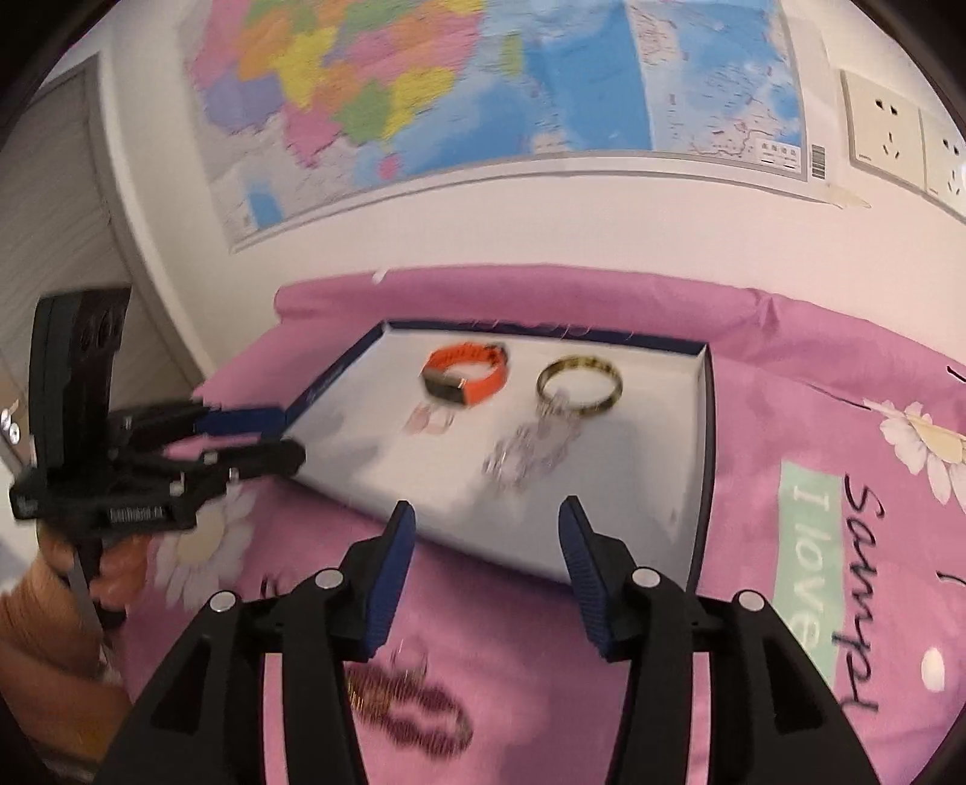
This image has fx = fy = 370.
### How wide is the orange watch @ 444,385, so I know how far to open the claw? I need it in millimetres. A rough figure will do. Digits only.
65

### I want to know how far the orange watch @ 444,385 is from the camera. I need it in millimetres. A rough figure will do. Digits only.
268

